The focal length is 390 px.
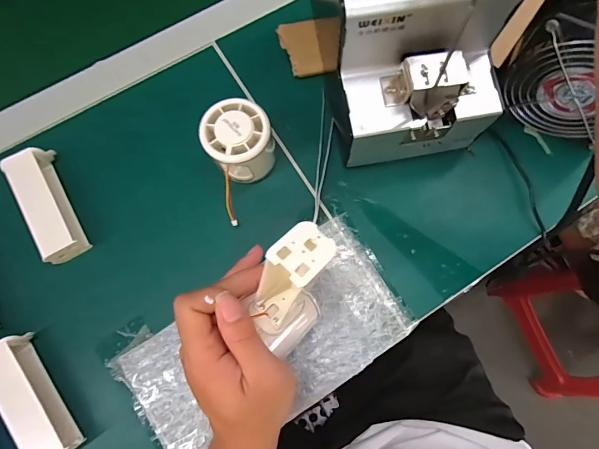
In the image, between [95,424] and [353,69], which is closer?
[353,69]

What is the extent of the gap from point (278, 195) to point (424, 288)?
0.526 ft

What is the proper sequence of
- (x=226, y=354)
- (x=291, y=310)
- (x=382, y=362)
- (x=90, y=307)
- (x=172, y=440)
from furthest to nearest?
(x=382, y=362)
(x=90, y=307)
(x=172, y=440)
(x=291, y=310)
(x=226, y=354)

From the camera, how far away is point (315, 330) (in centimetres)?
33.4

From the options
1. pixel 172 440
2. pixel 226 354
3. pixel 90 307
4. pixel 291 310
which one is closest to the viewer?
pixel 226 354

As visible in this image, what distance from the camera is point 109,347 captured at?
1.139 ft

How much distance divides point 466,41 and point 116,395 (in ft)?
1.352

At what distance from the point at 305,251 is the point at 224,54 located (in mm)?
292

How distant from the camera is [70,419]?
1.085 ft

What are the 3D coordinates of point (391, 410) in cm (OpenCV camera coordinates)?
(11.7, 23.5, 48.0)

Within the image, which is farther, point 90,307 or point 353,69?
point 90,307

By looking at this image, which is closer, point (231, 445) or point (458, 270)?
point (231, 445)

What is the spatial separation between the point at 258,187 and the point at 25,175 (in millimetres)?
201

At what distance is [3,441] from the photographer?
1.036ft

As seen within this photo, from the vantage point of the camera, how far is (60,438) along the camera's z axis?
316 millimetres

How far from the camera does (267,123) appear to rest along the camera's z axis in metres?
0.328

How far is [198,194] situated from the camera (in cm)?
37.8

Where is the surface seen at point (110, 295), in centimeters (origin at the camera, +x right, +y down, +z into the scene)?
(-16.9, 6.4, 36.3)

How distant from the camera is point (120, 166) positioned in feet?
1.259

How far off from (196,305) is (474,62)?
28.3 centimetres

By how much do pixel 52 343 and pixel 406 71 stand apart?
36.9 cm

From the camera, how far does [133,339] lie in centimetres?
34.9

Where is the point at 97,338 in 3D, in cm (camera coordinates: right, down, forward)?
(-17.3, 9.9, 34.9)
